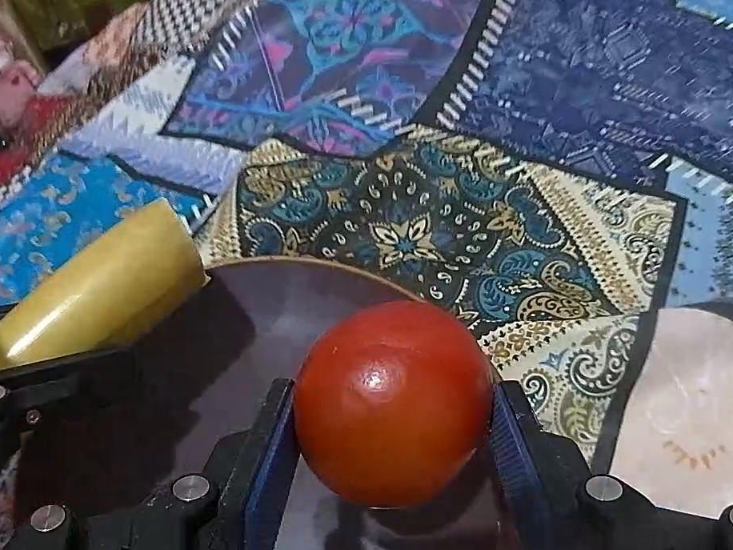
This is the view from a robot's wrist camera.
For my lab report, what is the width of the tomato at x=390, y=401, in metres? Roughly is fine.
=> I'd estimate 0.05 metres.
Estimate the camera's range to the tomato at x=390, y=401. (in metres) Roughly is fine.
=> 0.10 metres from the camera.
